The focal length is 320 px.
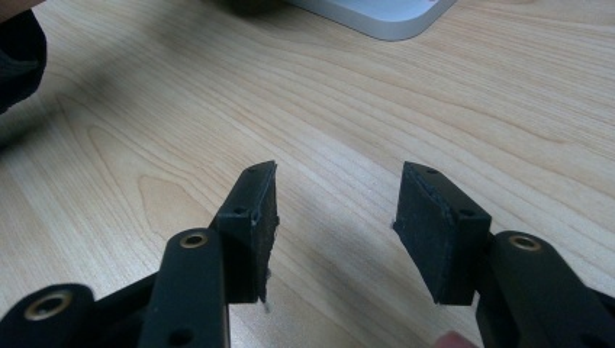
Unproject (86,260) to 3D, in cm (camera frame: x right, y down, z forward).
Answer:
(-9.8, 3.8, 13.9)

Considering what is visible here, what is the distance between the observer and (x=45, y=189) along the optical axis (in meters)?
0.164

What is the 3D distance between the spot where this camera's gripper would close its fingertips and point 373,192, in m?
0.031

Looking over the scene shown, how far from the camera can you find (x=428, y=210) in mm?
81

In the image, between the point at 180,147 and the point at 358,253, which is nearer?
the point at 358,253

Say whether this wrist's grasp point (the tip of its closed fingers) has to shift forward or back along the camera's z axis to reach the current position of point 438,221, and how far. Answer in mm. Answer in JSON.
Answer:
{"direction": "back", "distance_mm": 36}

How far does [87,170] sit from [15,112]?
88 mm

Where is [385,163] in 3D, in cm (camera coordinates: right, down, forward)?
(3.5, -0.5, 14.2)

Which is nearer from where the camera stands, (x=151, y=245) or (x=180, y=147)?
(x=151, y=245)

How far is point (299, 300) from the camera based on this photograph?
0.117 metres

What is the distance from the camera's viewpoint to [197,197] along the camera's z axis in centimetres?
14.7

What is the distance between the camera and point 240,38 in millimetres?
209

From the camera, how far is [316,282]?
0.119 m

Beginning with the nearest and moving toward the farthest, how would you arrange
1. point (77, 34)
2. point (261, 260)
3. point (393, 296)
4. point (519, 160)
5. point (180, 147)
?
point (261, 260)
point (393, 296)
point (519, 160)
point (180, 147)
point (77, 34)

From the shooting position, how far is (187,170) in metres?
0.157

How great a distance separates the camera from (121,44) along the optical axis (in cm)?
22.7

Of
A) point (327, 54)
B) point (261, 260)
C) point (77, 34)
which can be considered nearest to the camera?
point (261, 260)

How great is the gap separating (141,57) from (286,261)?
17.9 cm

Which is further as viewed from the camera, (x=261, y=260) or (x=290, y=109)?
(x=290, y=109)

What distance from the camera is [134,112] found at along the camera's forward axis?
186mm

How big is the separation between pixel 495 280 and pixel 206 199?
119mm

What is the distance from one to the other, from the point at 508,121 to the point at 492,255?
0.339 feet

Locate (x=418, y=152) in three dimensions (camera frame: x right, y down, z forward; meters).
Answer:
(0.050, -0.009, 0.142)

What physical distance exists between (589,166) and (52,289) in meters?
0.177

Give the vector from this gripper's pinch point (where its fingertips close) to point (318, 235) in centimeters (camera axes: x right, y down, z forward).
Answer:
(-0.4, 1.9, 1.7)

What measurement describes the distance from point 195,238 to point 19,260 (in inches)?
5.19

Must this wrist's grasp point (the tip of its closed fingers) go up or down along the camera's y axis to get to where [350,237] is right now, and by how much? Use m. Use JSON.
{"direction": "down", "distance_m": 0.019}
